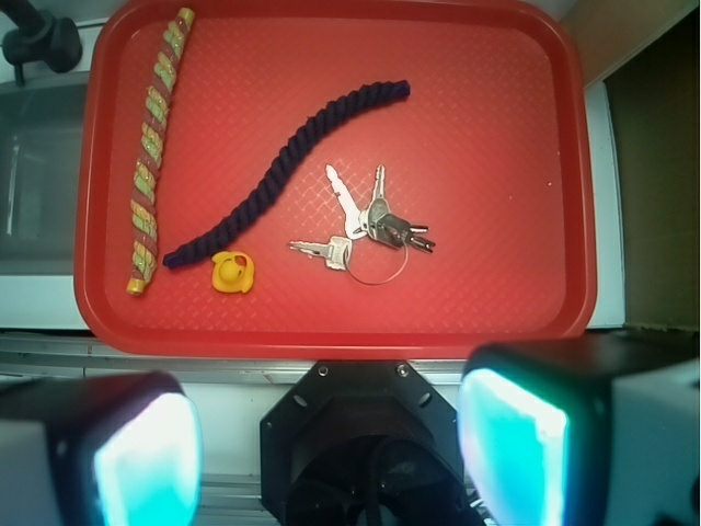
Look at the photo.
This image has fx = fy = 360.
The width of the yellow rubber duck is 3.1 cm.
Taking depth into account, the red tray at (515,296) and the yellow rubber duck at (231,273) are 22.1 cm apart.
